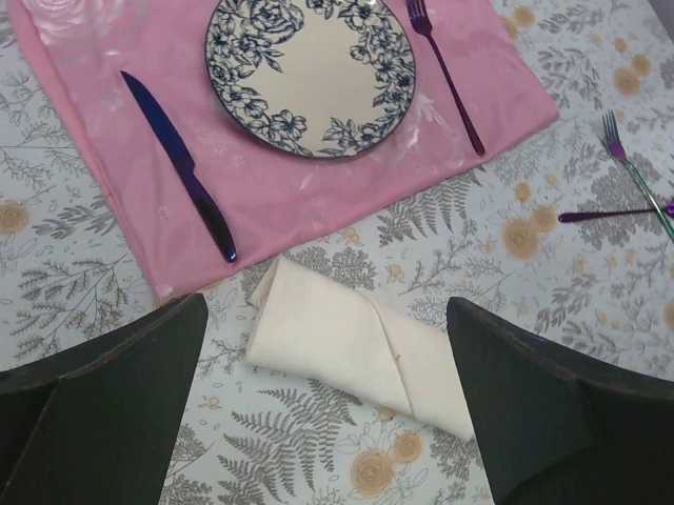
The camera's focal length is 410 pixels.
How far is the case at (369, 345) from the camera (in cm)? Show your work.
Physical size ≈ 8.3 cm
Edge pixels: (353, 394), (384, 305)
Size in the image = sqrt((384 - 353)^2 + (394 - 305)^2) = 94 px
Distance = focal length * physical size / size in the image = 410 * 8.3 / 94 = 36.2 cm
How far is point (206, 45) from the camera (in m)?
0.39
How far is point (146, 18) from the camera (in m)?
0.40
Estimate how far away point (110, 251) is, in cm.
36.8
